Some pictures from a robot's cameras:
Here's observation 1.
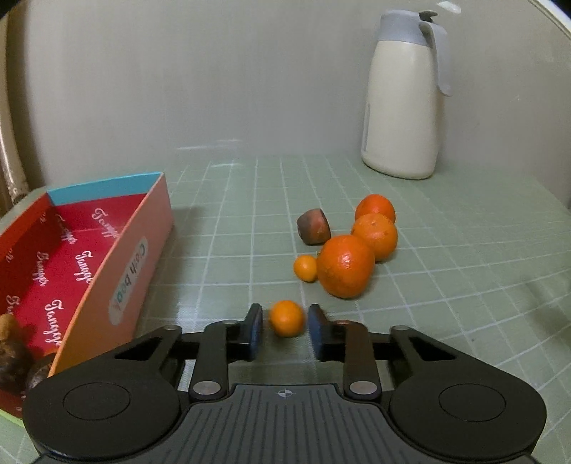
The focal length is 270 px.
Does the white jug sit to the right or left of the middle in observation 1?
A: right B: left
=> A: right
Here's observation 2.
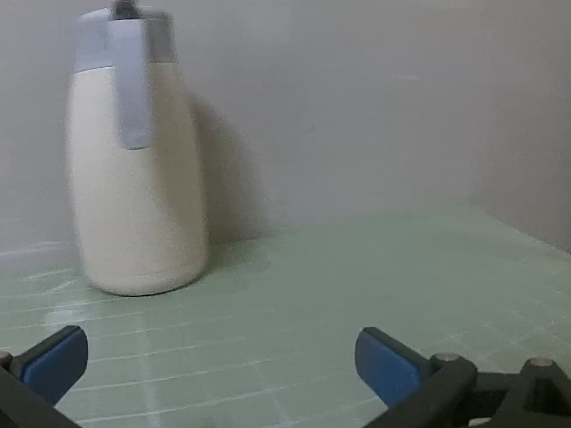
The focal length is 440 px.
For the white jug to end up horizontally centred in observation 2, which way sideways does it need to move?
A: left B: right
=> B: right
